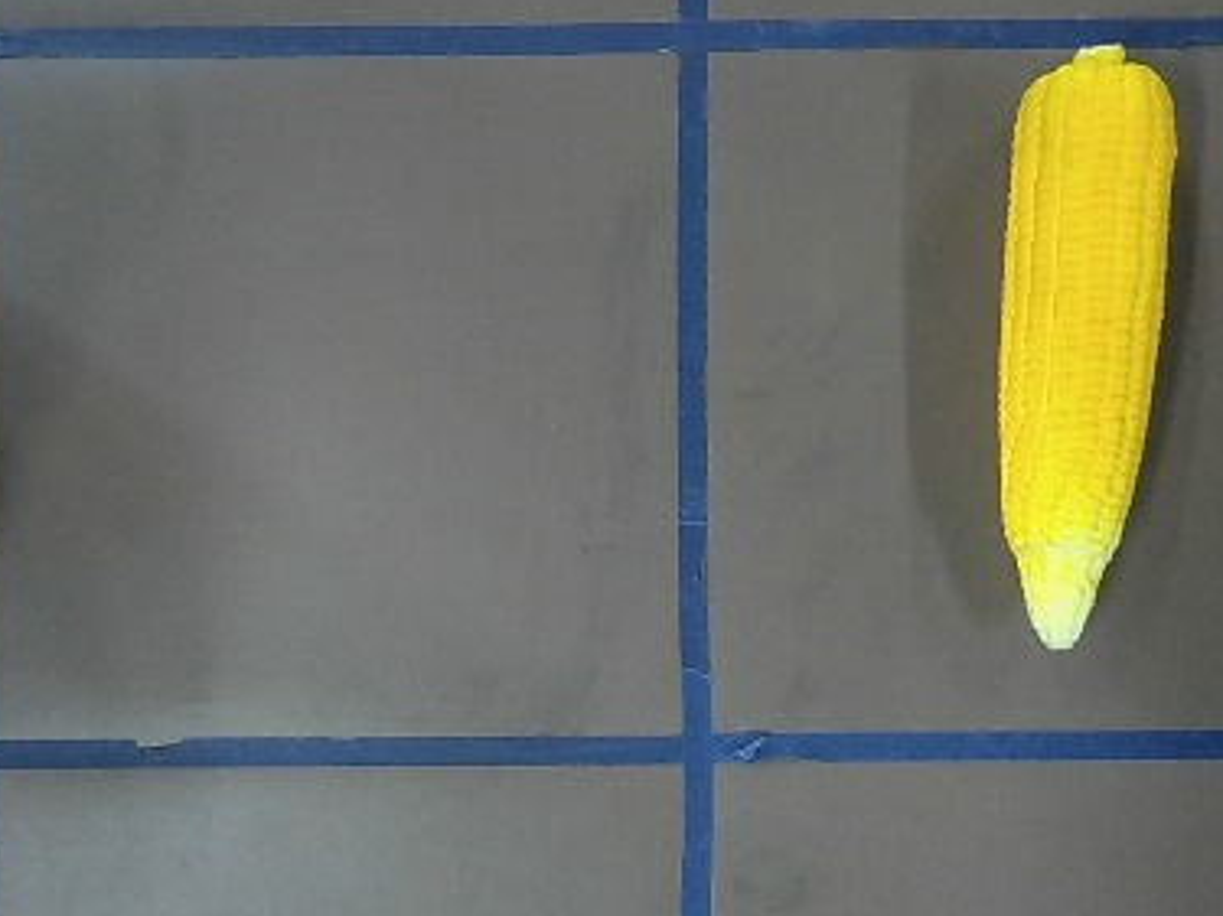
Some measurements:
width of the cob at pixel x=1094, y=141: 4.6cm.
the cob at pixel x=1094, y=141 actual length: 18.7cm.
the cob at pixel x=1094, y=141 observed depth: 45.9cm.
